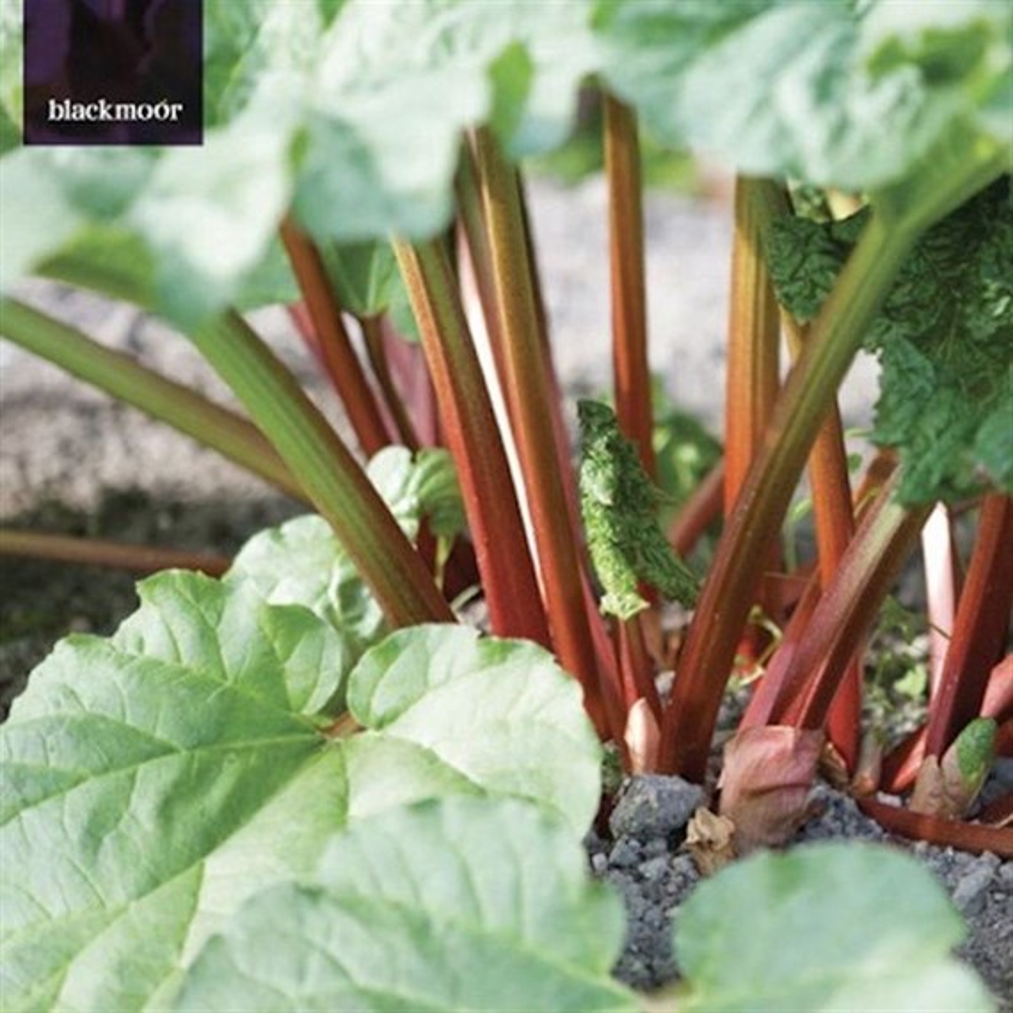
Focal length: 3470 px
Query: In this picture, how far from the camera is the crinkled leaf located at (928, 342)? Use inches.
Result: 66.1
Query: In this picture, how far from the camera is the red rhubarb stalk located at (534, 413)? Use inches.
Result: 69.4
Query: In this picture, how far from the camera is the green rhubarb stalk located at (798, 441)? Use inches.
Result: 65.6
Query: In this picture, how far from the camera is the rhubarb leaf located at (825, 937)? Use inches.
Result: 55.5
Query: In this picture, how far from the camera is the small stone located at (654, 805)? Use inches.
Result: 69.4
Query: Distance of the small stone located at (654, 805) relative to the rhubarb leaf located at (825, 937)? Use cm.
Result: 35.8
